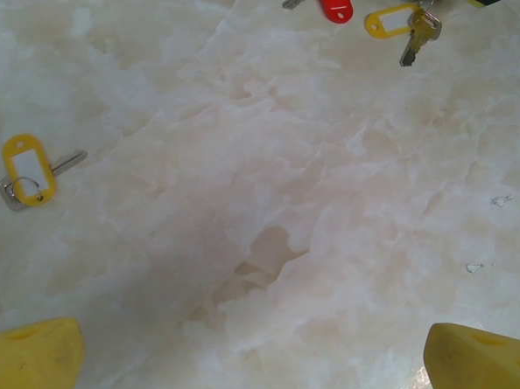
Hooking the key @ (427, 26) and towing it leftward across the picture would take it which way, away from the centre or toward the centre? toward the centre
Suppose a camera move to centre the key @ (427, 26) is too large. Which side of centre will the key @ (427, 26) end up on, right or left? left
